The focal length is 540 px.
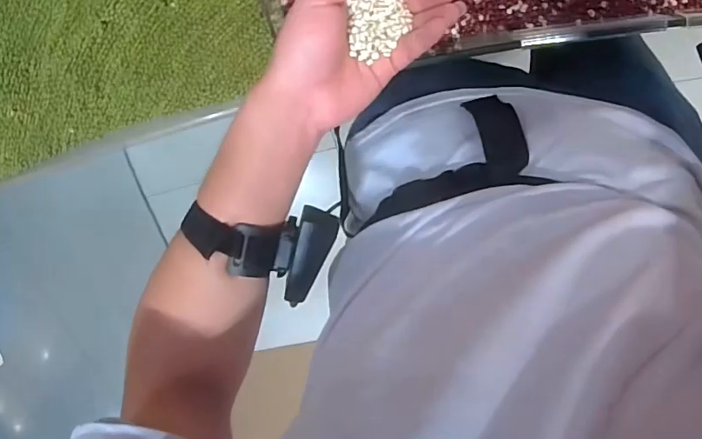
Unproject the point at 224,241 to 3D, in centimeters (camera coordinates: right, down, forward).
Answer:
(-8.3, 1.4, 34.1)

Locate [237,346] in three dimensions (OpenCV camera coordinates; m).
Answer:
(-0.084, 0.090, 0.374)

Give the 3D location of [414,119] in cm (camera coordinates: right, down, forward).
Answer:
(5.4, -8.8, 46.3)

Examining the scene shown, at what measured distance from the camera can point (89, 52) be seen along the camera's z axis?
1.461 ft

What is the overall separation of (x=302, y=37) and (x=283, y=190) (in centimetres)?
10.6

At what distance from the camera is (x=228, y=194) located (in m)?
0.356

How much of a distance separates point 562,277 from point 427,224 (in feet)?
0.340

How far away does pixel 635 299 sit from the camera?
0.254 meters

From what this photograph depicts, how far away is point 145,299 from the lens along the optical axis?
364mm

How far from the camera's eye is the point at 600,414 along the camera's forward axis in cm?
21.1

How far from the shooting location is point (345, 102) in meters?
0.361

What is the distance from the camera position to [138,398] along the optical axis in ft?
1.126

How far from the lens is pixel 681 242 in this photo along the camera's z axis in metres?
0.305

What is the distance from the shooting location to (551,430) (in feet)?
0.680
